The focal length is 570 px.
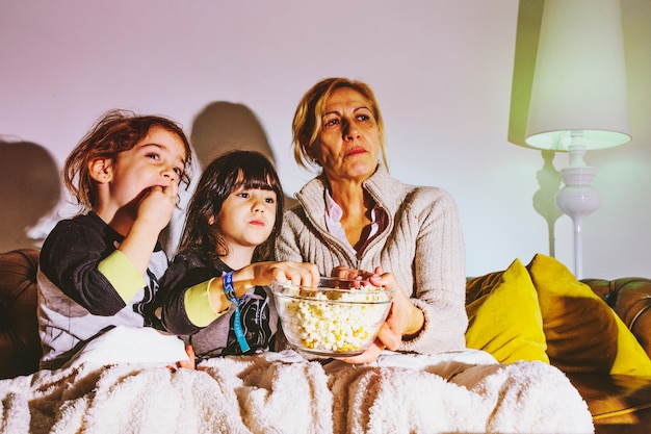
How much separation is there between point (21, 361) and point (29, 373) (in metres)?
0.03

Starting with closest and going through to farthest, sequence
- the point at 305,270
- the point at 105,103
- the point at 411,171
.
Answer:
the point at 305,270 < the point at 105,103 < the point at 411,171

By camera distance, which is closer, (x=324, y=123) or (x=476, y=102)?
(x=324, y=123)

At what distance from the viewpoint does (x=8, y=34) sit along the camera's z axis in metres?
1.26

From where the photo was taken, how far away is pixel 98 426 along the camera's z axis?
829mm

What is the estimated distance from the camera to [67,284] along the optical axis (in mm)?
1054

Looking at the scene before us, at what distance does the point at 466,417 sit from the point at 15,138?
3.54 ft

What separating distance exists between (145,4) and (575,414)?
120cm

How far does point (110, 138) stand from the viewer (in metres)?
1.20

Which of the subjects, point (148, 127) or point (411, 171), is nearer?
point (148, 127)

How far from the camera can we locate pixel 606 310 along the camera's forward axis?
1431 mm

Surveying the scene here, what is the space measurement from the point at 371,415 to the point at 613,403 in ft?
1.97

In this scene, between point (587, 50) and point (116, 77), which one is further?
point (587, 50)

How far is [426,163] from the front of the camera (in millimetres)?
1534

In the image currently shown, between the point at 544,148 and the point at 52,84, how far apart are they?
1344mm

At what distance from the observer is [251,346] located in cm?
122

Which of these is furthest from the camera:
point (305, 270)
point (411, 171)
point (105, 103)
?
point (411, 171)

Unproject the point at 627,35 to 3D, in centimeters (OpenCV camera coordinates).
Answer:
(95, -57, 181)

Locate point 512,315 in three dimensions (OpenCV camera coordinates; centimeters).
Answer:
(46, 24, 140)

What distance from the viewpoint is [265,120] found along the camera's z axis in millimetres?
1377

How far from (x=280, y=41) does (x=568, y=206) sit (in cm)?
94

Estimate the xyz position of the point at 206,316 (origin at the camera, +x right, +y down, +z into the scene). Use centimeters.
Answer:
(-23, 20, 113)

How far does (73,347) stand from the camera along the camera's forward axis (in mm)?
1078
